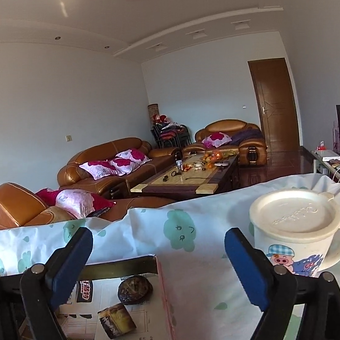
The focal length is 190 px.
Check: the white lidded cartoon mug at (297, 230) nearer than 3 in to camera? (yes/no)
no
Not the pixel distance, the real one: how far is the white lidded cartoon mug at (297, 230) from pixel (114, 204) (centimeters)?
Best guess: 155.1 cm.
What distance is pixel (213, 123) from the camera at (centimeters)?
Somewhere near 391.0 cm.
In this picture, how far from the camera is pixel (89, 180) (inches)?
86.8 in or so.
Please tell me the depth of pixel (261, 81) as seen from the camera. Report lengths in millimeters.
It's 3510 mm away.
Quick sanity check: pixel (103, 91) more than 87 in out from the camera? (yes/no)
yes
